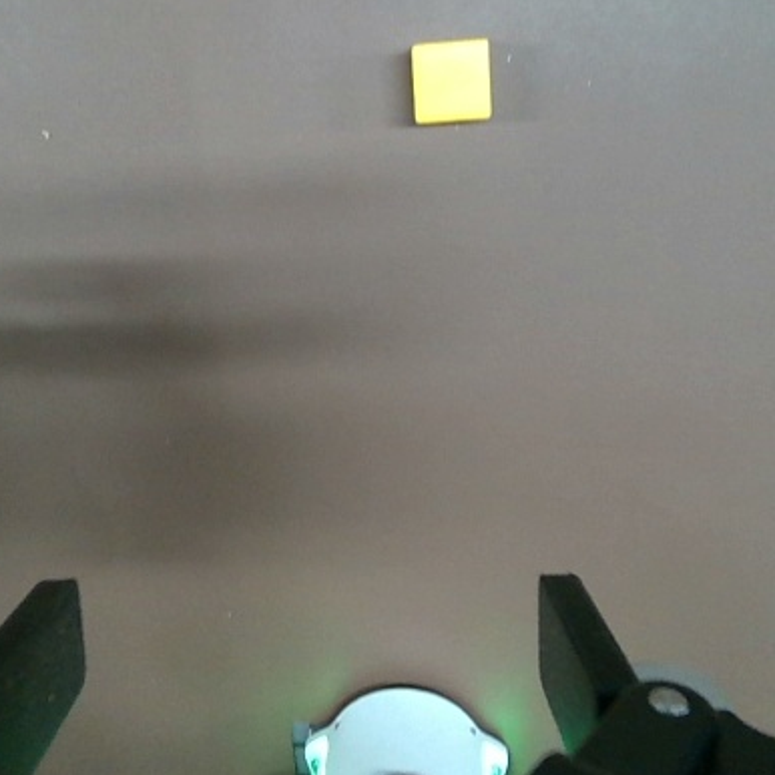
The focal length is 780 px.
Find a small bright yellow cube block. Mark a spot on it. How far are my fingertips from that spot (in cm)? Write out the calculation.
Where the fingertips would meet: at (311, 589), depth ≈ 16.4 cm
Small bright yellow cube block: at (448, 71), depth ≈ 51.6 cm
Forward = object depth - fingertip depth = 51.6 - 16.4 = 35.2 cm
Right of the fingertips ≈ 6.8 cm
Down from the fingertips ≈ -21.6 cm
Straight-line distance = √(forward² + right² + down²) = √(35.2² + 6.8² + (-21.6)²) = 41.9 cm
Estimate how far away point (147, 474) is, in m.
0.665
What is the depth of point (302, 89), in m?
0.562
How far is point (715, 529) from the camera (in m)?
0.634
